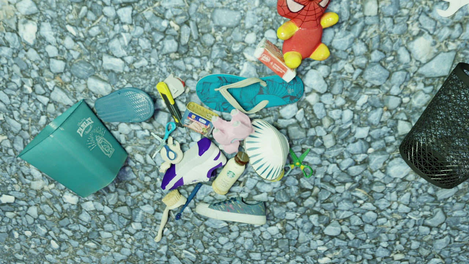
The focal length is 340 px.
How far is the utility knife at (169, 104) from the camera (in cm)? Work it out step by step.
Opposite edges: (159, 82), (182, 128)
True size parallel to the image plane ~ 14.8 cm
Apparent size = sqrt((182 - 159)**2 + (128 - 82)**2) = 51 px
Distance = focal length * true size / apparent size = 340 * 14.8 / 51 = 98.7 cm
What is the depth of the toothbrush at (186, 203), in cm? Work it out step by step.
Opposite edges: (200, 182), (175, 219)
True size parallel to the image plane ~ 15.2 cm
Apparent size = sqrt((200 - 175)**2 + (219 - 182)**2) = 45 px
Distance = focal length * true size / apparent size = 340 * 15.2 / 45 = 114.8 cm
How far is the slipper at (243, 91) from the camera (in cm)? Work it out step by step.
Opposite edges: (195, 91), (303, 94)
True size parallel to the image plane ~ 29.0 cm
Apparent size = sqrt((303 - 195)**2 + (94 - 91)**2) = 108 px
Distance = focal length * true size / apparent size = 340 * 29.0 / 108 = 91.3 cm
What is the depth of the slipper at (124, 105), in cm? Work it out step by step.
Opposite edges: (94, 105), (154, 105)
True size parallel to the image plane ~ 17.3 cm
Apparent size = 154 - 94 = 60 px
Distance = focal length * true size / apparent size = 340 * 17.3 / 60 = 98.0 cm
